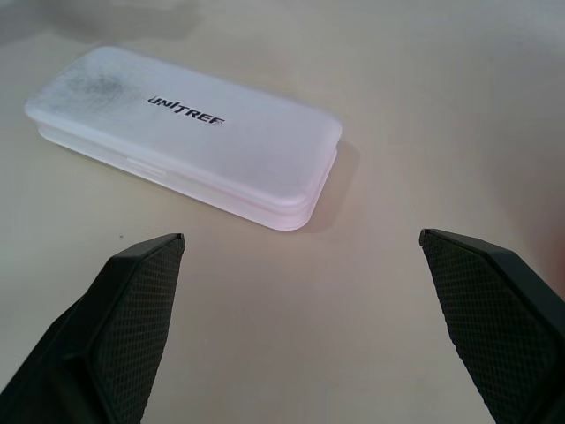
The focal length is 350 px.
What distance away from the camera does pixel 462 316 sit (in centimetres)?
8.0

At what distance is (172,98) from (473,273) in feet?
0.593

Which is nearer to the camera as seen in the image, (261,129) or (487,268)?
(487,268)

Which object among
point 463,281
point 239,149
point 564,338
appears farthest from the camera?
point 239,149

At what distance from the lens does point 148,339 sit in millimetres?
74

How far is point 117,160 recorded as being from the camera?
0.631 feet

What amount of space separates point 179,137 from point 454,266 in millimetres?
147

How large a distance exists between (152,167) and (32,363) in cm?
14.1

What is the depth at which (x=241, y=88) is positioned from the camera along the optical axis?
8.24 inches

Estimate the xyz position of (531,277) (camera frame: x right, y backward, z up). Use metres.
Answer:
(0.049, -0.067, -0.013)

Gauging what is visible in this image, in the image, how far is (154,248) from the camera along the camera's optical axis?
0.083m

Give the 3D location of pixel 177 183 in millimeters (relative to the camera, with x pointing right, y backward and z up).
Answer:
(-54, -187, 15)

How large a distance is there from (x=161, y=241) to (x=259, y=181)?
0.085 metres

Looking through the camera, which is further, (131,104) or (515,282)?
(131,104)

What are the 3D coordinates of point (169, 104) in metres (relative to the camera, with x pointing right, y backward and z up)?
(-0.062, -0.198, 0.061)

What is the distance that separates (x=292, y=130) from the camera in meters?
0.193

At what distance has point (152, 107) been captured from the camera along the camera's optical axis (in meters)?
0.196

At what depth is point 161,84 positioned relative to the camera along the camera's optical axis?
0.679ft

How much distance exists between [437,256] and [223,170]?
111mm

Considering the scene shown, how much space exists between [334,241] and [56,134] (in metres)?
0.167

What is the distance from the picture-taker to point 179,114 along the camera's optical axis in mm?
194

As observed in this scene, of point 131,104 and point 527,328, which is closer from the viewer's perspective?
point 527,328

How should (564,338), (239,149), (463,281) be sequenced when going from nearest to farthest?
(564,338)
(463,281)
(239,149)
